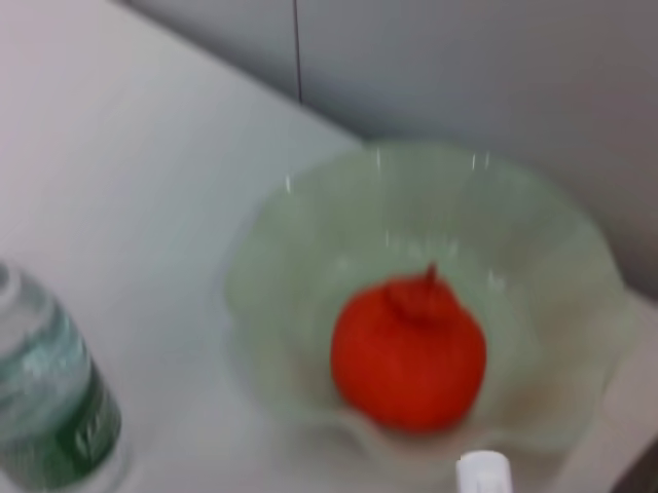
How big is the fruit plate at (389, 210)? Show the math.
Actual span ≈ 20.4 cm
Edges: (256, 219), (601, 393)
Span in pixels = √((601 - 256)² + (393 - 219)²) = 386 px
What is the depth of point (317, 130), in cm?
49.8
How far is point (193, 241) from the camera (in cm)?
42.8
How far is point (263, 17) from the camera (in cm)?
51.8
